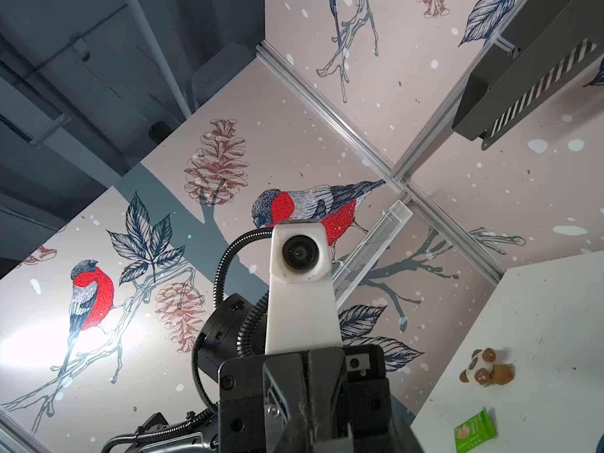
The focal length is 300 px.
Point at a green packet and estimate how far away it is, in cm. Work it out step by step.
Pixel: (475, 432)
Endpoints: (455, 442), (490, 421)
Span in the image = √((490 − 455)² + (442 − 421)²) = 41 px
True span ≈ 7.5 cm
Distance from the camera = focal length × true span / span in the image = 300 × 7.5 / 41 = 54.9 cm
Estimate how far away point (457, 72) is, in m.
0.57
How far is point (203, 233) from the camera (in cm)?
77.3
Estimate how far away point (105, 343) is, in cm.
68.8
